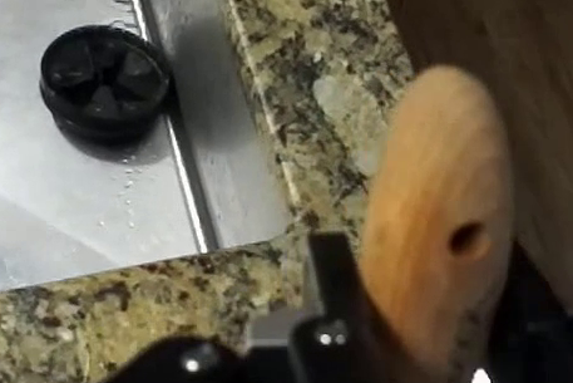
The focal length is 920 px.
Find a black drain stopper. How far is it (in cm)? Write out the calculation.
Pixel: (105, 75)
Opposite edges: (40, 86), (173, 86)
Span in pixels = 173 - 40 = 133 px
Physical span ≈ 8.6 cm
Depth = focal length × physical span / span in pixels = 920 × 8.6 / 133 = 59.5 cm
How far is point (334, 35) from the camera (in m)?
0.490
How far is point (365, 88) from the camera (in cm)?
48.1
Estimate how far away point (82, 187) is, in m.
0.599
